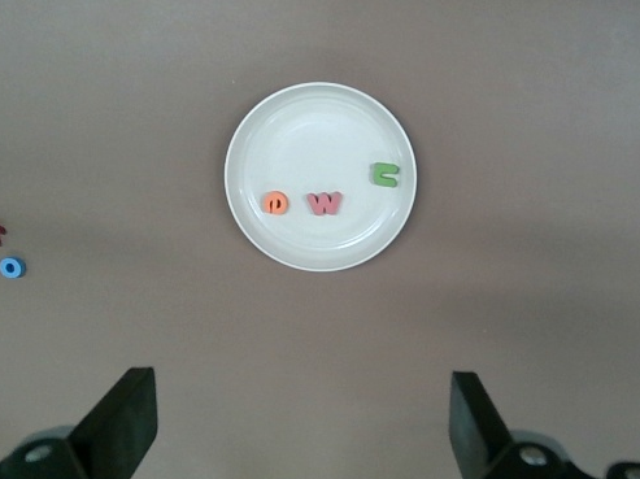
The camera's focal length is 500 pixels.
Say how far the tool tip is from the beige plate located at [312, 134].
A. 158.9cm
B. 322.5cm
C. 38.6cm
D. 78.3cm
C.
